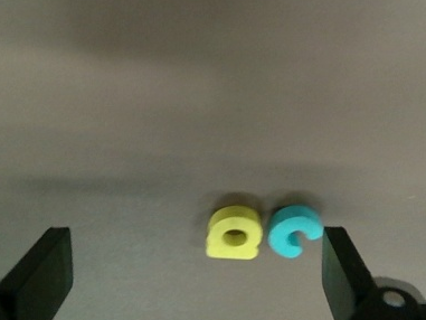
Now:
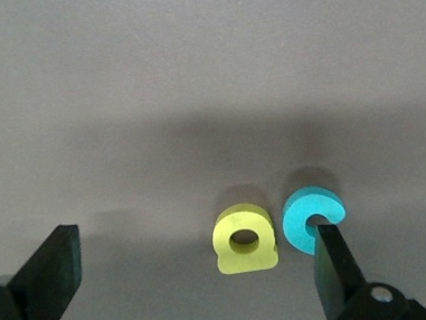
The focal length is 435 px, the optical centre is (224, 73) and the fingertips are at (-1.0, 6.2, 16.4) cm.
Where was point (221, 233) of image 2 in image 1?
[214, 229]
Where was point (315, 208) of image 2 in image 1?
[298, 227]
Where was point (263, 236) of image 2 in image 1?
[251, 236]
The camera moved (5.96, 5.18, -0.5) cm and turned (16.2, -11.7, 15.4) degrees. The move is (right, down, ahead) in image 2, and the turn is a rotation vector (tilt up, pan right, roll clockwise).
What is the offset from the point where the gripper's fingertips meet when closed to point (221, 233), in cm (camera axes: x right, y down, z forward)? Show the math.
Match in image 1: (214, 229)
Lens distortion: small
With the camera's turn undone = (214, 229) rotated by (-16.2, 11.7, -15.4) degrees = (378, 377)
Disparity in x = 378 - 221 = 157 px
Pixels from centre = 378 - 224 = 154 px
Depth = (focal length * move right - pixels from centre * move ahead) / disparity = (435 * 5.96 - 154 * (-0.5)) / 157 = (2592.6 - (-77)) / 157 = 2669.6 / 157 = 17.0 cm
Right of the camera = (x - centre x) * depth / focal length = (221 - 224) * 17.0 / 435 = -0.1 cm
Down from the camera = (y - centre y) * depth / focal length = (233 - 73) * 17.0 / 435 = 6.3 cm
From the fingertips = (right, down, depth) - fingertips = (-0.1, 6.3, 17.0) - (-1.0, 6.2, 16.4) = (0.9, 0.1, 0.6) cm
Between the fingers? maybe
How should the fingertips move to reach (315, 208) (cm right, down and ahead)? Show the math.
Match in image 1: (298, 227)
Lens distortion: small
With the camera's turn undone = (298, 227) rotated by (-16.2, 11.7, -15.4) degrees = (482, 356)
Disparity in x = 482 - 315 = 167 px
Pixels from centre = 482 - 224 = 258 px
Depth = (focal length * move right - pixels from centre * move ahead) / disparity = (435 * 5.96 - 258 * (-0.5)) / 167 = (2592.6 - (-129)) / 167 = 2721.6 / 167 = 16.3 cm
Right of the camera = (x - centre x) * depth / focal length = (315 - 224) * 16.3 / 435 = 3.4 cm
Down from the camera = (y - centre y) * depth / focal length = (208 - 73) * 16.3 / 435 = 5.1 cm
From the fingertips = (right, down, depth) - fingertips = (3.4, 5.1, 16.3) - (-1.0, 6.2, 16.4) = (4.4, -1.1, -0.1) cm
Between the fingers? maybe
